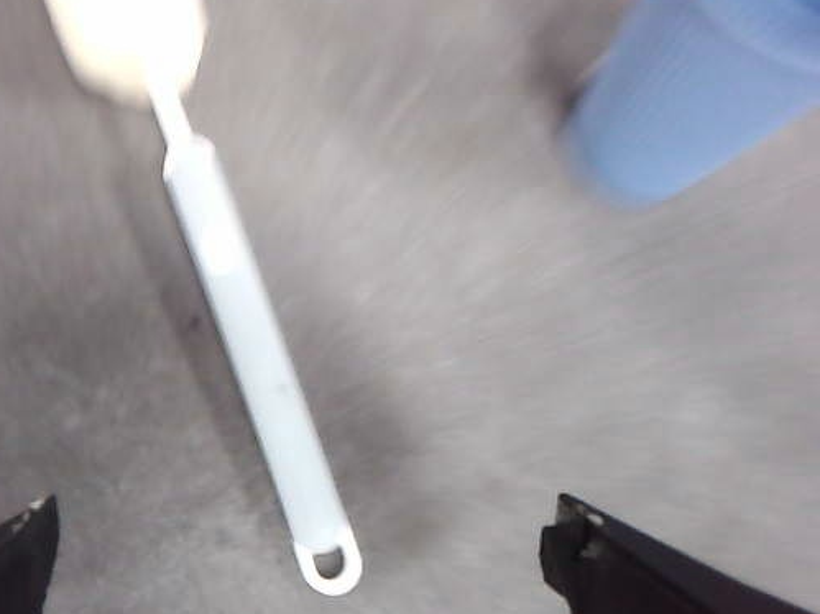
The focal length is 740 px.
[request] What about the brush handle near (253, 363), within 2.6 inches of the jaw tips? Write 1 for yes and 0 for no.
[reply] 0
